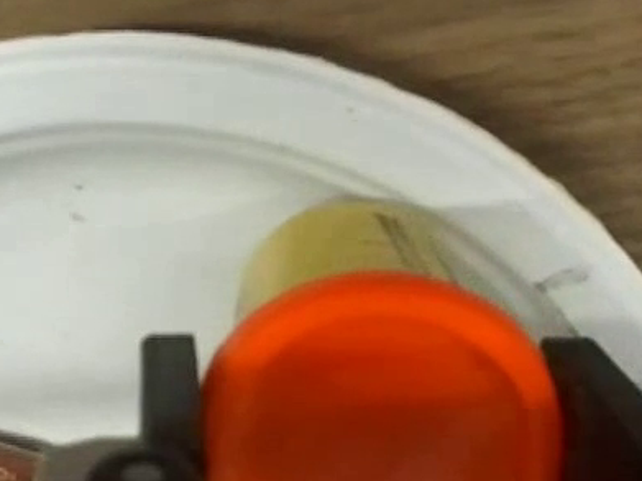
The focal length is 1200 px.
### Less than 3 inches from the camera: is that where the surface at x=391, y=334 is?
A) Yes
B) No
B)

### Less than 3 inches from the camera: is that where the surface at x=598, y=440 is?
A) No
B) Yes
A)

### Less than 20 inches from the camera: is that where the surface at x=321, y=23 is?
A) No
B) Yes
B)

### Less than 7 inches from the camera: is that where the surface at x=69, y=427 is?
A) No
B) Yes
A)

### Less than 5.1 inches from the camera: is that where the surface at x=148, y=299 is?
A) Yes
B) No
B)

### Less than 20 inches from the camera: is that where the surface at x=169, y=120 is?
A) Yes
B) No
A)

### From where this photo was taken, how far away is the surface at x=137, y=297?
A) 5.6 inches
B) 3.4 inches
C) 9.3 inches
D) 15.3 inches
C)

